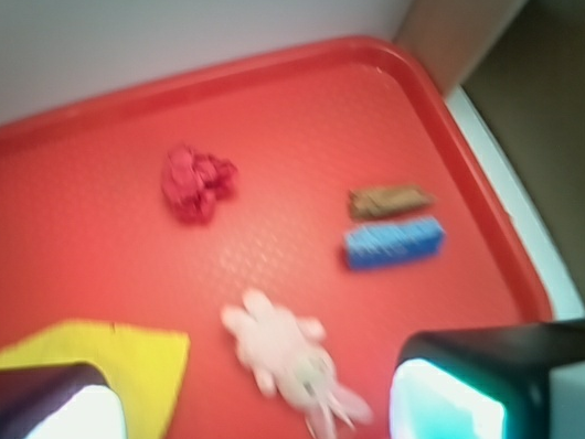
Prompt: Between the pink plush toy at <291, 361> and the big red tray at <57, 235>, how far is it in cm?
Response: 20.0

Prompt: Between the red paper at <198, 181> and the yellow cloth at <142, 373>, how far is it in cm?
Response: 14.3

Prompt: Between the blue block at <393, 242> and pixel <384, 307>, how far is it in cm?
Response: 5.0

Prompt: Between pixel <187, 63> and pixel <391, 111>, how far is it in cm?
Response: 18.4

Prompt: Between pixel <197, 426> and pixel <342, 376>, how far is it in cm?
Response: 10.7

Prompt: Between pixel <220, 395> and pixel <150, 24>, how far is it in cm?
Response: 27.5

